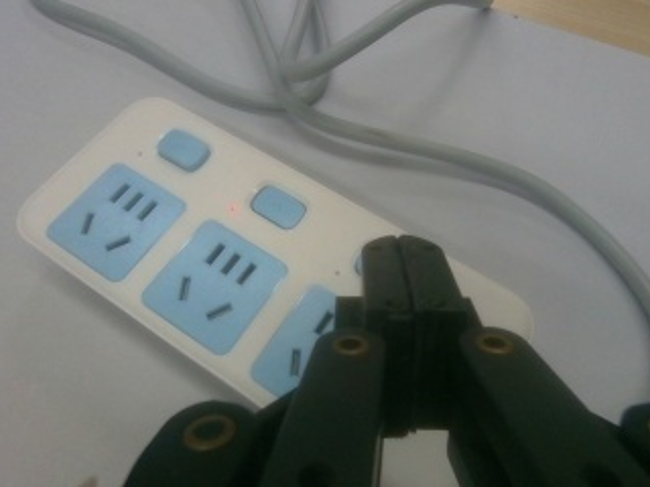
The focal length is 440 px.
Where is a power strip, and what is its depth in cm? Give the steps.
Location: (183, 252)
Endpoints: (141, 321), (260, 152)
Size in pixels = sqrt((260 - 141)**2 + (321 - 152)**2) = 207 px
Actual size ~ 6.9 cm
Depth = focal length * actual size / size in pixels = 440 * 6.9 / 207 = 14.7 cm
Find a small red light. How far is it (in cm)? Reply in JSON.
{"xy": [234, 210], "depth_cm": 14.9}
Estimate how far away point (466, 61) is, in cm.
22.2
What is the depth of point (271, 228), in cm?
14.7
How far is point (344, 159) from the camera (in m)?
0.20
